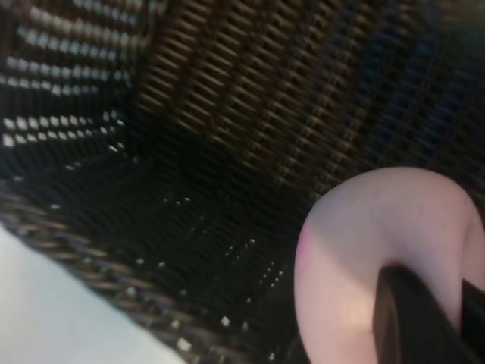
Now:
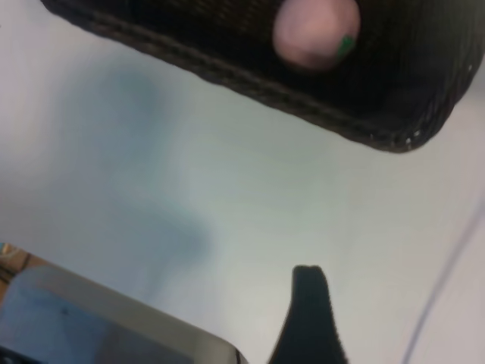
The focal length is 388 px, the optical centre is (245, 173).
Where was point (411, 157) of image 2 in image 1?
out of view
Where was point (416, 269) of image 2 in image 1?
out of view
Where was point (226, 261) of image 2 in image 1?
out of view
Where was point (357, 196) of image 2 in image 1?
out of view
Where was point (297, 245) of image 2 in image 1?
out of view
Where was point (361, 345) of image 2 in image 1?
out of view
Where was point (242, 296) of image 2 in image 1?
out of view
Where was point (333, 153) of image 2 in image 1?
out of view
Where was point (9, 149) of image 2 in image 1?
out of view
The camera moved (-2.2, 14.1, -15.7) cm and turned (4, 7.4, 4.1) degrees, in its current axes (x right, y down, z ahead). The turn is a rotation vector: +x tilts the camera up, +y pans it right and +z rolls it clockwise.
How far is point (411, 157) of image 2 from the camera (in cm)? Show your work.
In image 1: out of view, so can't triangulate
Depth by eye ≈ 35.1 cm
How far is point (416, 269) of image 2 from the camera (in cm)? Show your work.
In image 1: out of view, so can't triangulate
Depth by eye ≈ 34.7 cm
